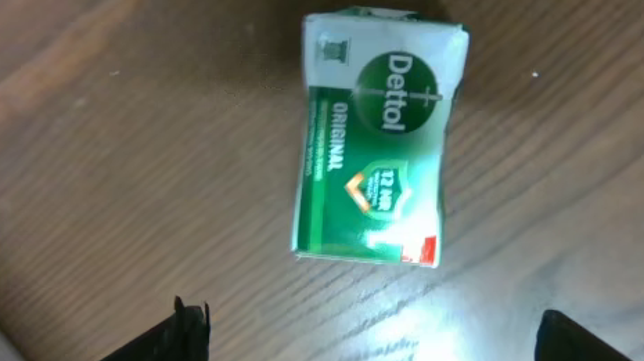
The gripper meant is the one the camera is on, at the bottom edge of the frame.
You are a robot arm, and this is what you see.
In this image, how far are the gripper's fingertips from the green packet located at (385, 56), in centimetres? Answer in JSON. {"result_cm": 9.3}
